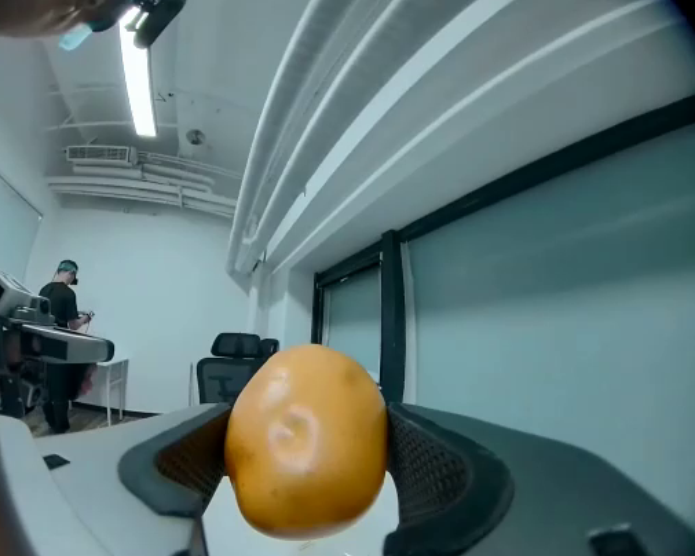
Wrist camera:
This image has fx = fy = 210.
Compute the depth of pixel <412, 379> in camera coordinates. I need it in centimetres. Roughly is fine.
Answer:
102 cm
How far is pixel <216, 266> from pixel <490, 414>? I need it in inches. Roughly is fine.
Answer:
123 in
